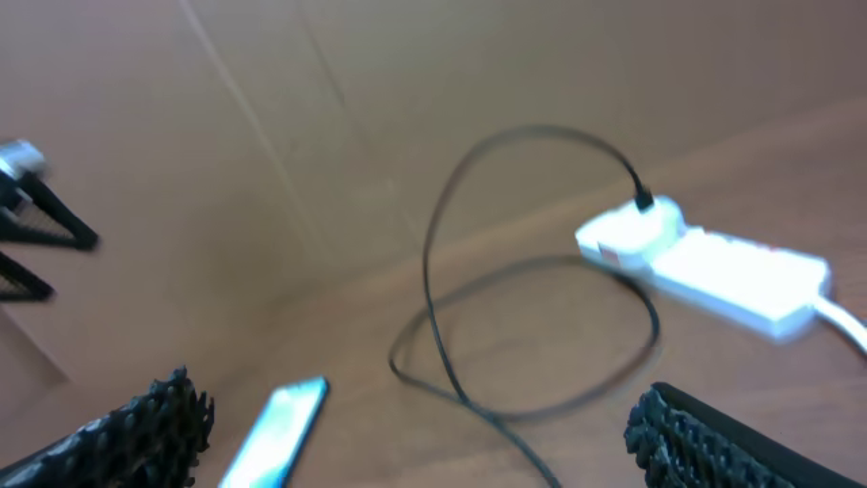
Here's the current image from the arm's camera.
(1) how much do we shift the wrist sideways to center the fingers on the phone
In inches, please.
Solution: About 5.9 inches to the left, I think.
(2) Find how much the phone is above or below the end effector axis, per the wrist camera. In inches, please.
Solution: Approximately 10.8 inches down.
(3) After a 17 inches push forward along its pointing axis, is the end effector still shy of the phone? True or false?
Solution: false
